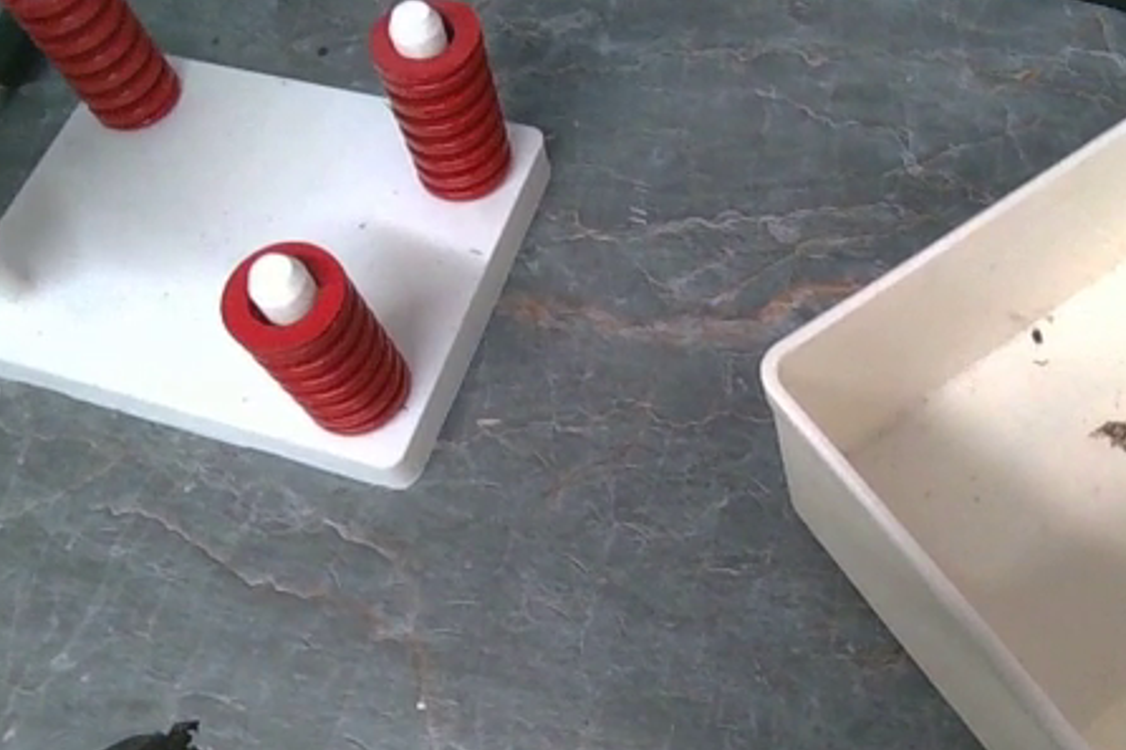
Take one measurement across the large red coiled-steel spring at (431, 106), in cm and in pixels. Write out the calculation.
Physical span ≈ 2.8 cm
Edge pixels: (396, 120), (493, 83)
Span in pixels = √((493 − 396)² + (120 − 83)²) = 104 px
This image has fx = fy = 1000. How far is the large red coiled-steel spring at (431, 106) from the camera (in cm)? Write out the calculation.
Distance from the camera = focal length × physical span ÷ span in pixels = 1000 × 2.8 ÷ 104 = 26.9 cm
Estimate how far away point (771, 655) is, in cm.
25.8
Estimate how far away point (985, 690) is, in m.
0.205
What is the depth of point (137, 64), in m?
0.309
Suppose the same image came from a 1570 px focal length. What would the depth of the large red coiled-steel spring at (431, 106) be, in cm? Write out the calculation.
Distance from the camera = focal length × physical span ÷ span in pixels = 1570 × 2.8 ÷ 104 = 42.3 cm
